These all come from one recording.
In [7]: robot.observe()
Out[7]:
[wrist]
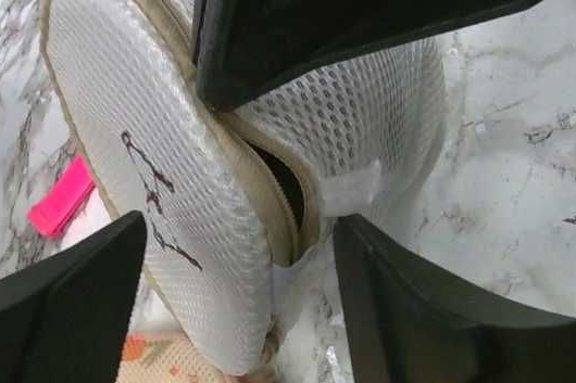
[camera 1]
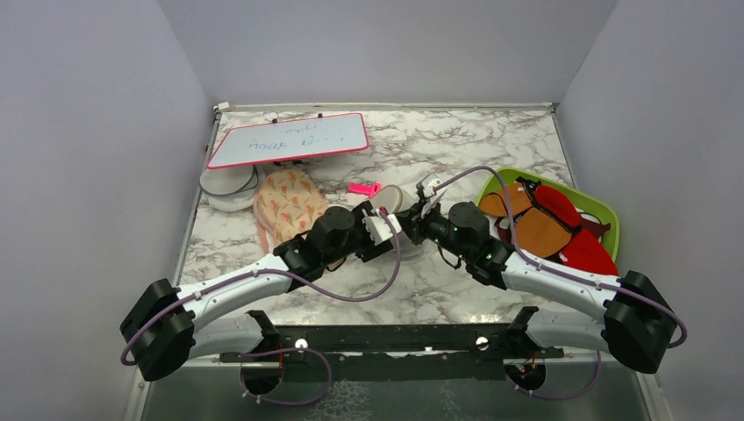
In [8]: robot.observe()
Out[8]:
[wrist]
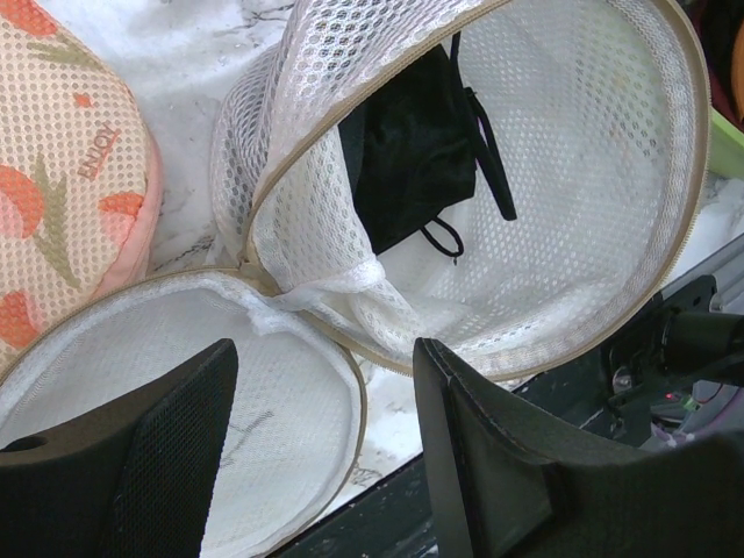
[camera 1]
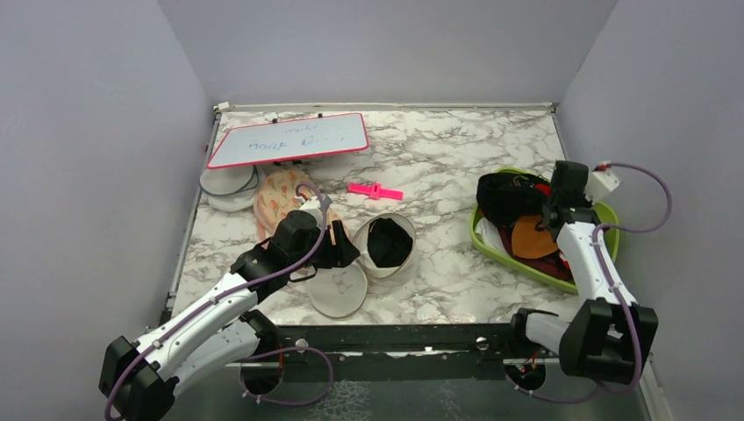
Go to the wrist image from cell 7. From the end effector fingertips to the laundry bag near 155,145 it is 1.4 in.
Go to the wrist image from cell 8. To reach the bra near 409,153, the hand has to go right.
